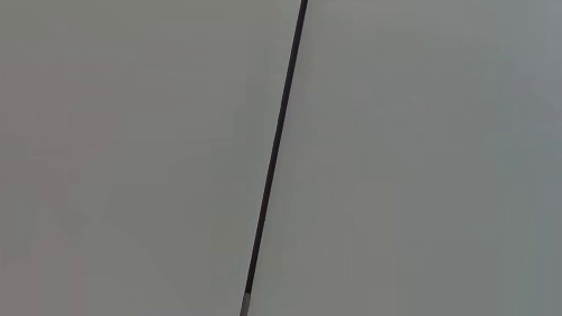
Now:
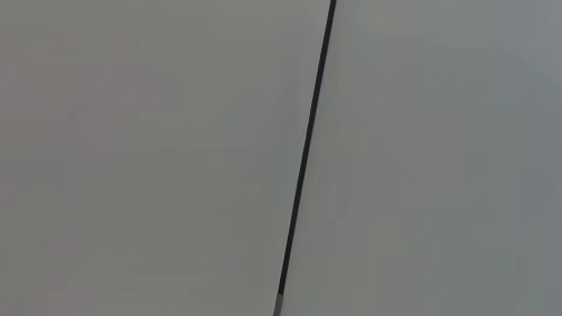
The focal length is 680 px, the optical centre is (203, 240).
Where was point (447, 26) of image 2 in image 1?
[426, 20]
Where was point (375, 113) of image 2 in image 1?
[350, 108]
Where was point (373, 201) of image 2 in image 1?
[346, 199]
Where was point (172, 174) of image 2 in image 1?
[137, 166]
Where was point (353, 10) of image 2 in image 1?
[329, 0]
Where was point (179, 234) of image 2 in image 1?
[143, 230]
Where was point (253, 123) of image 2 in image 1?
[223, 115]
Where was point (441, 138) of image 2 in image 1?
[417, 136]
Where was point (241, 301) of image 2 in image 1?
[206, 302]
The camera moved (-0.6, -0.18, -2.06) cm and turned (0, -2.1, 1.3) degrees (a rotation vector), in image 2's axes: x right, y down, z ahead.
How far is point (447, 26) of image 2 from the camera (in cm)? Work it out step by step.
In image 1: (426, 20)
Lens distortion: small
Corrected for the turn = (426, 20) rotated by (0, 2.1, -1.3) degrees = (449, 12)
Disparity in y = 12 - 26 = -14 px
Pixels from centre = 12 - 240 = -228 px
Depth = (focal length · move down - pixels from centre · move ahead) / disparity = (680 · (-0.18) - (-228) · (-2.06)) / (-14) = (-122.4 - 469.68) / (-14) = -592.08 / (-14) = 42.3 cm
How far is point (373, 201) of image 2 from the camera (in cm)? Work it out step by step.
In image 1: (346, 199)
Lens distortion: small
Corrected for the turn = (346, 199) rotated by (0, 2.1, -1.3) degrees = (371, 195)
Disparity in y = 195 - 201 = -6 px, too small to triangulate
Estimated depth ≈ 43.1 cm
